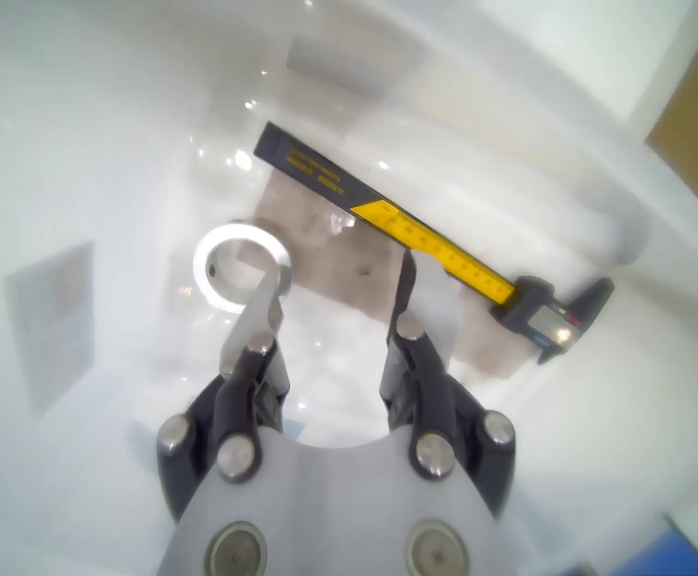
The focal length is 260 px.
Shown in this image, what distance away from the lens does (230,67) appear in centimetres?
10.9

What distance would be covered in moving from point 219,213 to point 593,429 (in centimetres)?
38.1

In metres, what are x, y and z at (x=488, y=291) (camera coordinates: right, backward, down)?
(0.085, -0.153, 0.007)

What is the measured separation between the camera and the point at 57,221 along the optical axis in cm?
12.8

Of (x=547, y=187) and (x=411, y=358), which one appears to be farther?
(x=547, y=187)

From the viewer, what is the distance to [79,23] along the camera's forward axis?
9.5 cm

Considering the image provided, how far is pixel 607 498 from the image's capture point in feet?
1.075

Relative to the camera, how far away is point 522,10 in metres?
0.108

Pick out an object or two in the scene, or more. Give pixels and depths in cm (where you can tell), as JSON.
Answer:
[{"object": "clear plastic bin", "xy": [109, 137]}, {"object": "metal ring", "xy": [241, 234]}, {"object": "digital caliper", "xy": [436, 243], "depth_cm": 13.9}]

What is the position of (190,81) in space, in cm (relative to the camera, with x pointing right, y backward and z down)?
(-6.7, -11.0, -8.7)

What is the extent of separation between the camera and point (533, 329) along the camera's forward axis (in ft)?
0.522

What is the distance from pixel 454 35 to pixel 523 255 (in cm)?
12.0

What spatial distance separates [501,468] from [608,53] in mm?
195

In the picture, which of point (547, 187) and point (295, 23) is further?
point (547, 187)

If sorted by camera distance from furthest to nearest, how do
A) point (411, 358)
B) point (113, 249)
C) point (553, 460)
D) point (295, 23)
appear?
point (553, 460) > point (113, 249) > point (295, 23) > point (411, 358)

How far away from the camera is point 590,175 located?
14.1 cm

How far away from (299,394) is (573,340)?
19.0 centimetres

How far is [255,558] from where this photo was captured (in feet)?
0.144
